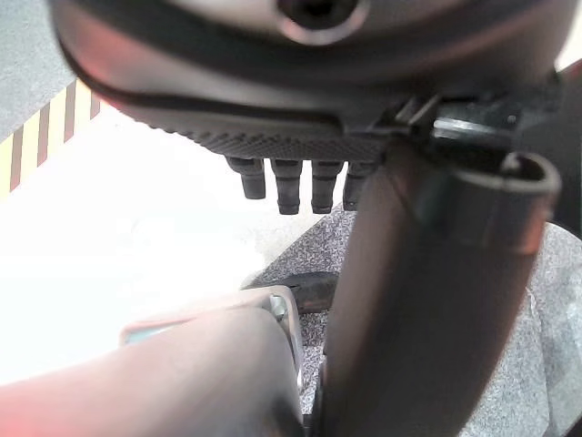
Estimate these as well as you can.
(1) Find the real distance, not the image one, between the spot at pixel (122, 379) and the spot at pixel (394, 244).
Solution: Looks like 12.3 cm.
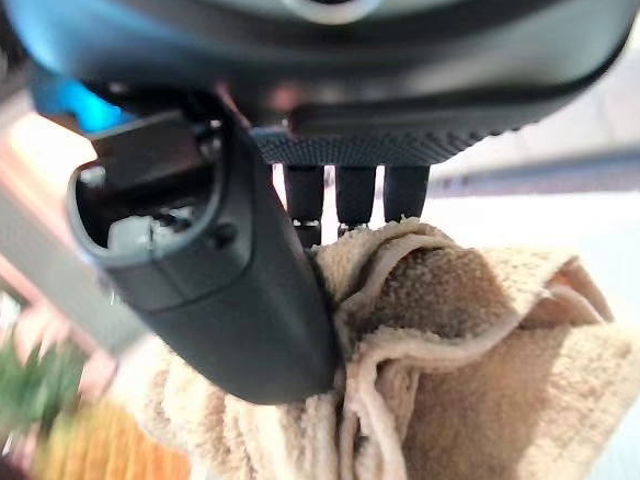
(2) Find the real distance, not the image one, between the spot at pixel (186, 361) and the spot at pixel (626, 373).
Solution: Looks like 11.3 cm.
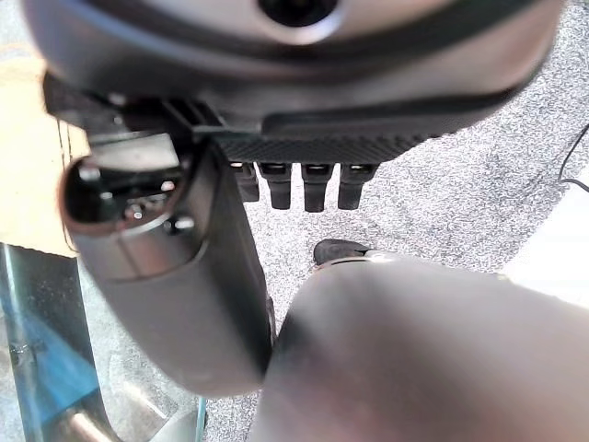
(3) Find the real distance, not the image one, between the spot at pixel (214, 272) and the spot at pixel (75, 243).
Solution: Looks like 2.7 cm.
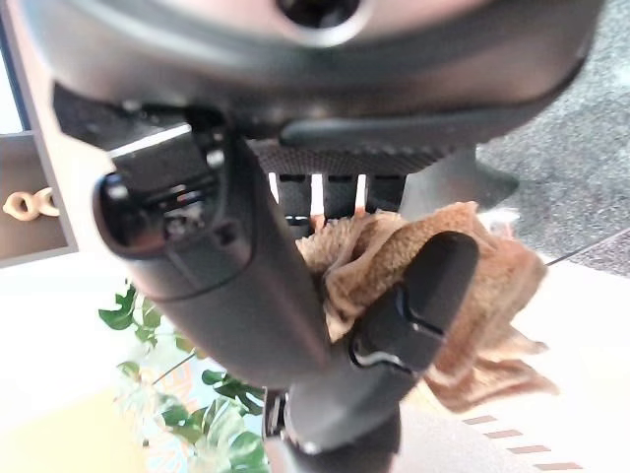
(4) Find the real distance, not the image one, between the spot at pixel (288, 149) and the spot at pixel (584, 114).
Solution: Looks like 60.9 cm.
